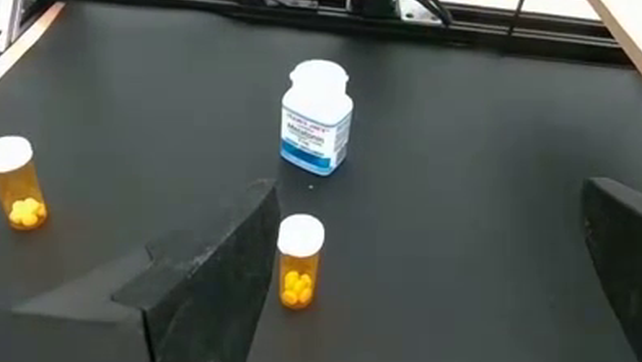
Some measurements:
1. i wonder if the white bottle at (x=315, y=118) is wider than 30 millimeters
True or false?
true
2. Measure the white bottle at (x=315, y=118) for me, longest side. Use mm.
around 91 millimeters
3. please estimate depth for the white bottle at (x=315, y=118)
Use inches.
around 15.6 inches
